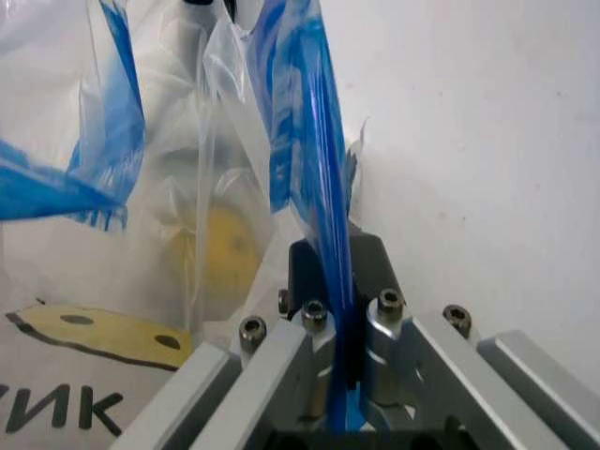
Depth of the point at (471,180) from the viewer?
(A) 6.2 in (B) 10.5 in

B

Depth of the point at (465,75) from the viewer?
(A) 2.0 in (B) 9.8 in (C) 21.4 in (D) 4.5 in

B

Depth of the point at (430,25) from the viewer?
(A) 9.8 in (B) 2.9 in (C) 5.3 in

A

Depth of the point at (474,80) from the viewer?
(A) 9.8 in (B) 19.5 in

A

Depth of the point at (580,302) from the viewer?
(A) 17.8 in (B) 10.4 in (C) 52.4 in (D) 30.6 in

B

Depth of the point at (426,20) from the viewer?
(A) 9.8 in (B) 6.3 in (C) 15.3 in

A

